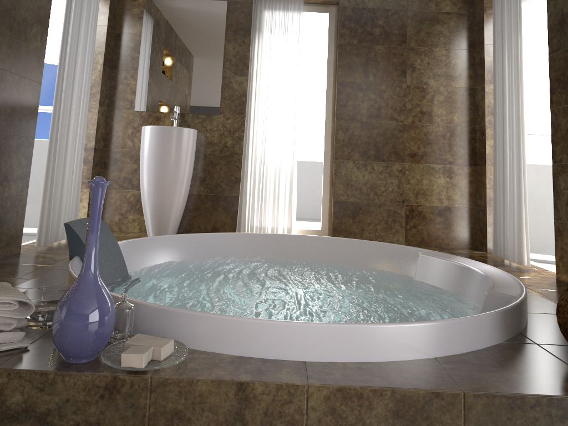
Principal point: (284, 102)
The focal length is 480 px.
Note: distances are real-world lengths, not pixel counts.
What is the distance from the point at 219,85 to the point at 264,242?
1883mm

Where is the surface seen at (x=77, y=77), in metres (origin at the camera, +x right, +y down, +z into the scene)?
(-1.55, -0.19, 3.62)

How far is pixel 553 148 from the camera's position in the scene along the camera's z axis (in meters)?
3.08

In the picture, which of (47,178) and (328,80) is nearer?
(47,178)

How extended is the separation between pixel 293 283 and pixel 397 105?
8.38ft

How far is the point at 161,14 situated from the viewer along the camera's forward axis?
4.46m

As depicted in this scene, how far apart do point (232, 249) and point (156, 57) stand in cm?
226

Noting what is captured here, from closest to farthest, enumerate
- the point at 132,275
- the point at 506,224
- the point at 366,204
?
1. the point at 132,275
2. the point at 506,224
3. the point at 366,204

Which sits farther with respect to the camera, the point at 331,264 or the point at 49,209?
the point at 49,209

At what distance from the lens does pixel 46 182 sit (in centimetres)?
317

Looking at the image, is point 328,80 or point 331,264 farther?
point 328,80

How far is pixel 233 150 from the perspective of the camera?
169 inches

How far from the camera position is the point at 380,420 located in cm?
101

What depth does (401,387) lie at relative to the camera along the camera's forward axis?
1.03 m

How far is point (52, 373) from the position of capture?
3.35ft

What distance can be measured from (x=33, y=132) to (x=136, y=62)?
1.46 metres

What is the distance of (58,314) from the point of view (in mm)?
1066

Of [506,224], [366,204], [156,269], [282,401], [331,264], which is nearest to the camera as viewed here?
[282,401]

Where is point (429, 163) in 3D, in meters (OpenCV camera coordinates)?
(1.29, 0.54, 4.28)

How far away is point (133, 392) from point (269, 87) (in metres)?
3.44

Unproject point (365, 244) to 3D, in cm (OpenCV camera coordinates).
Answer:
(47, 81, 274)

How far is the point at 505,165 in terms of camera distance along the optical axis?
363 cm

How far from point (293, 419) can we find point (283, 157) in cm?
324
